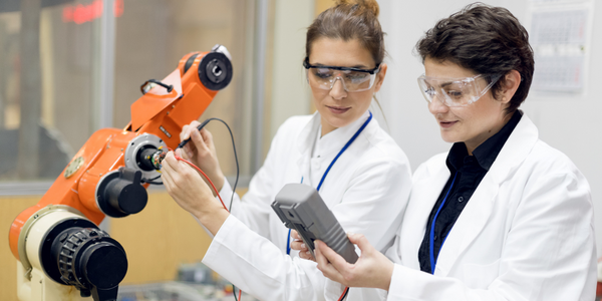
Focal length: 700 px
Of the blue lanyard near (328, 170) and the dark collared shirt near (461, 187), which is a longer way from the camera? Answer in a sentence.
When the blue lanyard near (328, 170) and the dark collared shirt near (461, 187) are compared by camera distance, the farther is the blue lanyard.
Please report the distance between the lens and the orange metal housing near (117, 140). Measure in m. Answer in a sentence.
The picture puts the orange metal housing near (117, 140) at a depth of 1.22 meters.
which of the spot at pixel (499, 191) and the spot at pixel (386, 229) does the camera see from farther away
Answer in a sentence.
Between the spot at pixel (499, 191) and the spot at pixel (386, 229), the object deeper in the scene is the spot at pixel (386, 229).
